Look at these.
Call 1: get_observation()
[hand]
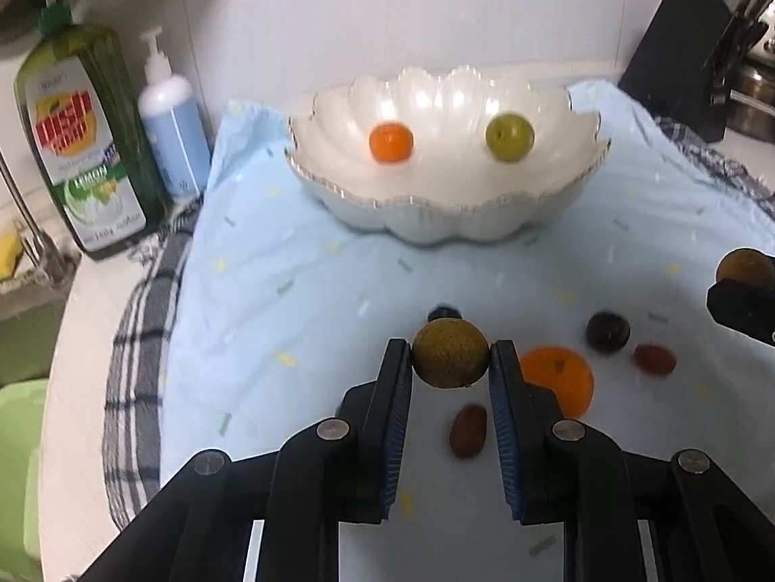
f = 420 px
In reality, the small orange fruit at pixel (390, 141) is 0.04 m wide.
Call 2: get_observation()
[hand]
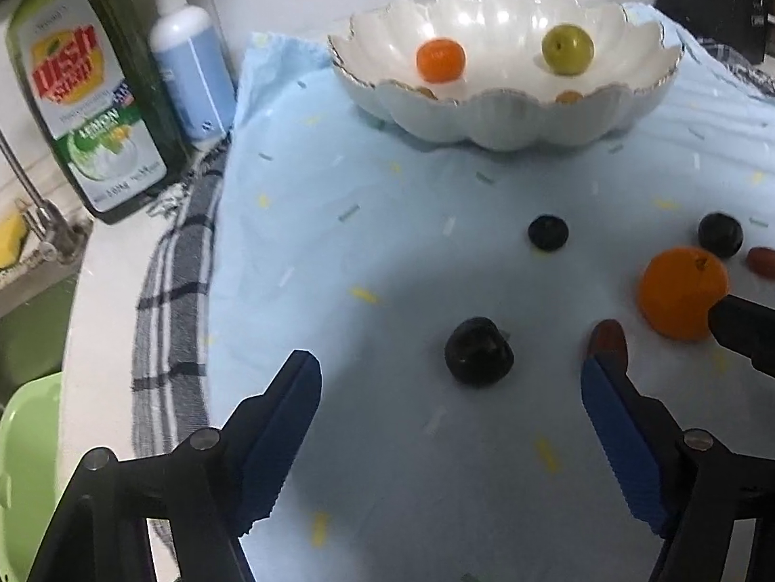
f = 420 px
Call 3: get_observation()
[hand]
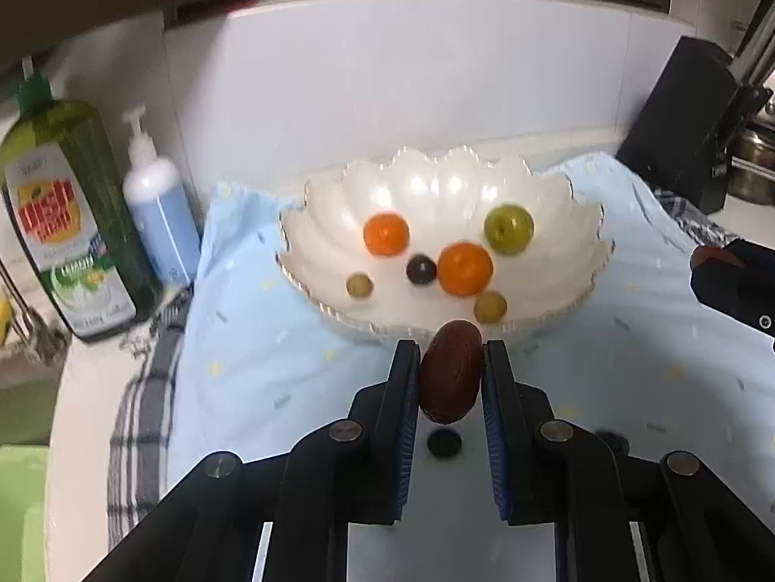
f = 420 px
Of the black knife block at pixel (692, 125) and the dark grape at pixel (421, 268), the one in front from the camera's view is the dark grape.
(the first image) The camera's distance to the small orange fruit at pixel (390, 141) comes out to 0.39 m.
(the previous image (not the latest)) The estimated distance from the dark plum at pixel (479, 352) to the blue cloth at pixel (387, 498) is 0.07 m.
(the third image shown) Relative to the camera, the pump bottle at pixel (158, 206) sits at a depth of 0.30 m.
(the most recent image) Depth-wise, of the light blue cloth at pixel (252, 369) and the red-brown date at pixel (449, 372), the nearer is the red-brown date.
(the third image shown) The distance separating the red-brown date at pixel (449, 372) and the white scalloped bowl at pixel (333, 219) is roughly 0.31 m.
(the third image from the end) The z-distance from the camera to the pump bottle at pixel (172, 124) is 0.31 m.
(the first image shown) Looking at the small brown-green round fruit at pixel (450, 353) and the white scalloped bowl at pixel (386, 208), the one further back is the white scalloped bowl.
